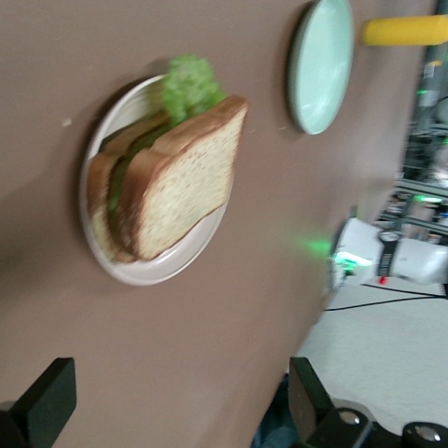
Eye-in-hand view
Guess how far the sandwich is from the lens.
9.7 in
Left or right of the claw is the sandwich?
left
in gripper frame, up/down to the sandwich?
3.6 in up
